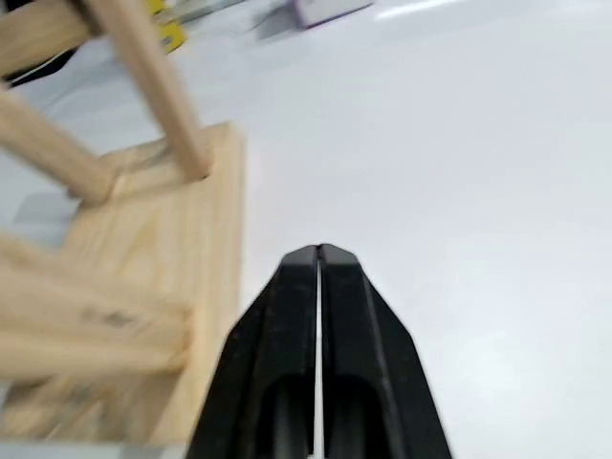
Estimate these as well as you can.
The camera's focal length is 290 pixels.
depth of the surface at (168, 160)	0.239 m.
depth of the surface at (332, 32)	0.343 m.
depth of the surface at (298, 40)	0.353 m.
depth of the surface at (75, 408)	0.152 m.
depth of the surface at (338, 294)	0.070 m.
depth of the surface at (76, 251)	0.212 m.
